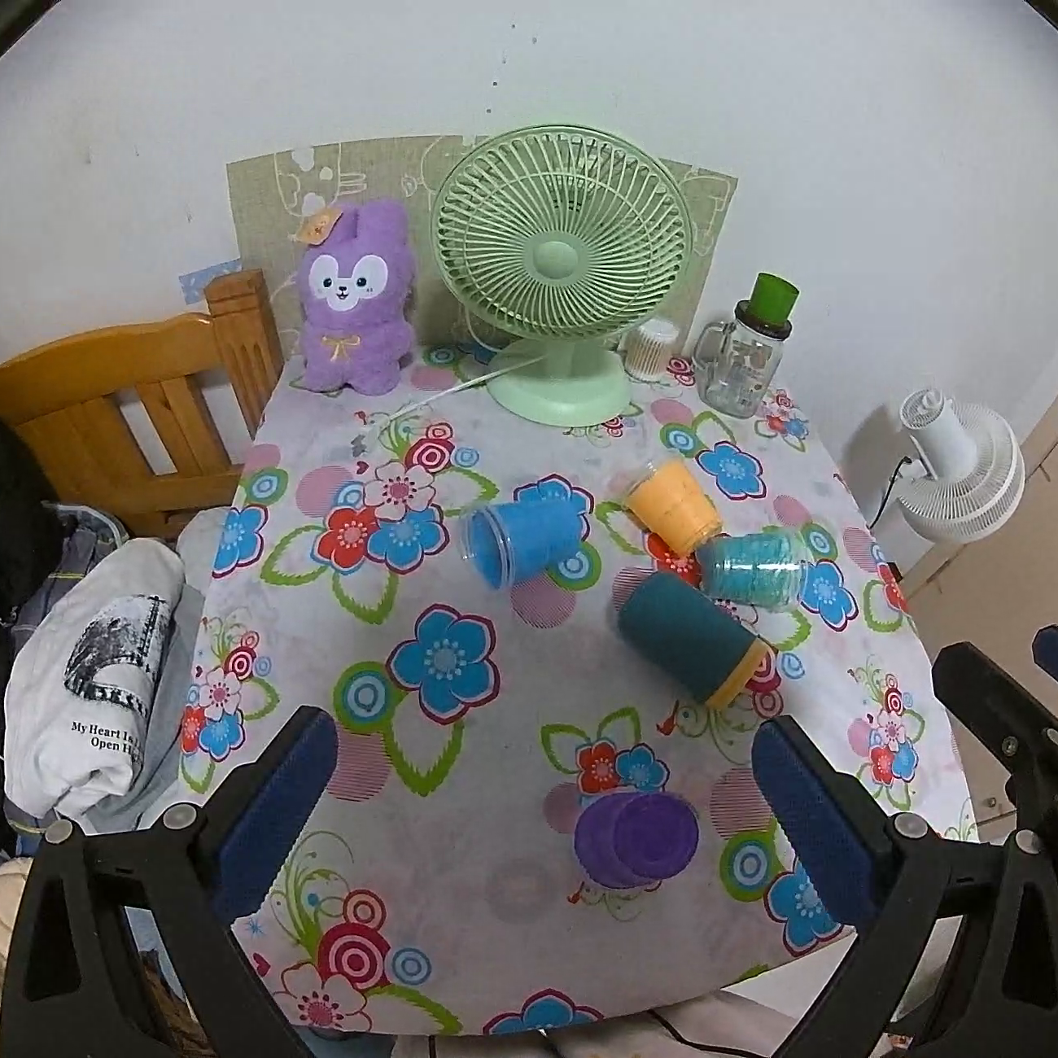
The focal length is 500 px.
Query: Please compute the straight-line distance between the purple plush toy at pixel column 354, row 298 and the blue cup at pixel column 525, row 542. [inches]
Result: Around 13.1 inches, point to point.
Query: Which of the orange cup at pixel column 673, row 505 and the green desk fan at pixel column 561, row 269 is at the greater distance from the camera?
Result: The orange cup is more distant.
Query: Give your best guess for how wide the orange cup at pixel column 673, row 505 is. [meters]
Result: Close to 0.061 meters.
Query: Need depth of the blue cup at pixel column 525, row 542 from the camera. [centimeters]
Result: Looks like 36.8 centimeters.
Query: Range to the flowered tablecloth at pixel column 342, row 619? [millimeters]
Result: Around 380 millimeters.
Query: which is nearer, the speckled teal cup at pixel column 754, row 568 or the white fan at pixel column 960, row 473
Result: The nearer one is the speckled teal cup.
